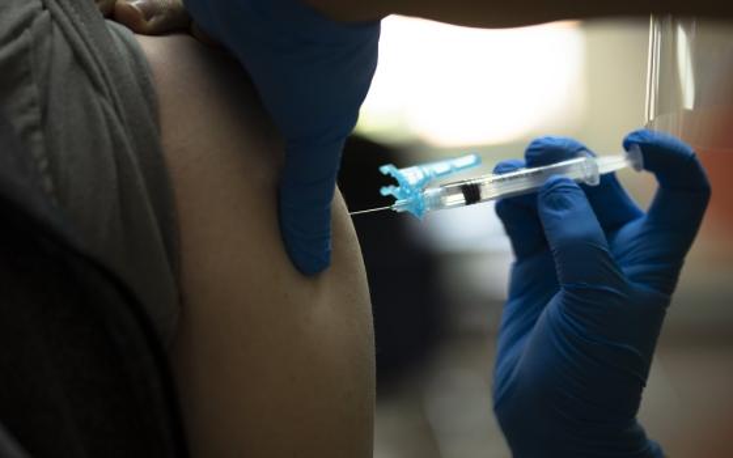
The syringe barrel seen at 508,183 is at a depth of 17.9 in.
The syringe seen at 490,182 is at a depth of 17.6 in.
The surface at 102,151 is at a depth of 11.8 in.
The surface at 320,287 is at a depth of 13.3 in.
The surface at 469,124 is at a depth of 24.7 in.
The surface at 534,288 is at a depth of 18.9 in.
